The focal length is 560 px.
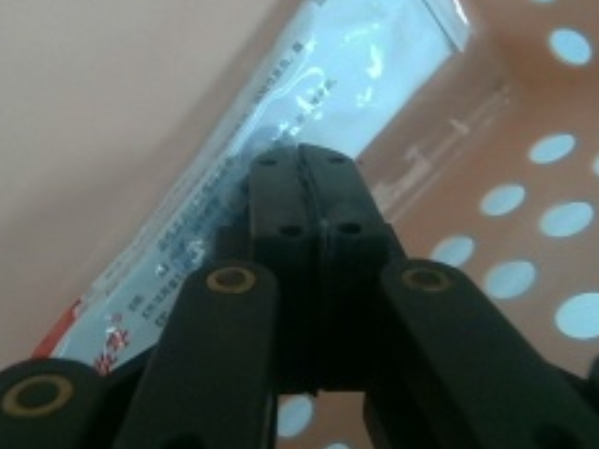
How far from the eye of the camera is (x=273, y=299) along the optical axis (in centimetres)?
7.0

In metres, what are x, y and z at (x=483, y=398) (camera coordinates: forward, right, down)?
(0.055, 0.018, 0.017)

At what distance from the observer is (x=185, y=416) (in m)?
0.052

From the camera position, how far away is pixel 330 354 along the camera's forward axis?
0.084m

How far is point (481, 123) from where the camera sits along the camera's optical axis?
0.436ft

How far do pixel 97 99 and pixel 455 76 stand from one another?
77mm

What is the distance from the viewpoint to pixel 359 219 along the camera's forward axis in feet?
0.270

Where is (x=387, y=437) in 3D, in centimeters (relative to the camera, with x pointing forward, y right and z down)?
(7.8, 1.2, 2.9)

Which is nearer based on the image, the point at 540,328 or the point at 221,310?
the point at 221,310

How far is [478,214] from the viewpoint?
11.8 cm

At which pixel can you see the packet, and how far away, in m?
(340,48), 0.107 m

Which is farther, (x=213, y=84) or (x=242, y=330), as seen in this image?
(x=213, y=84)

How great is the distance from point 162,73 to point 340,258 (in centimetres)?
5.4

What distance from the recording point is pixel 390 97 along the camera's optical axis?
0.115 m

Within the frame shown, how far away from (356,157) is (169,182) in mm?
38

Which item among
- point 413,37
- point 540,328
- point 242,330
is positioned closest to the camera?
point 242,330

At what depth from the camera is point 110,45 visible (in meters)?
0.102
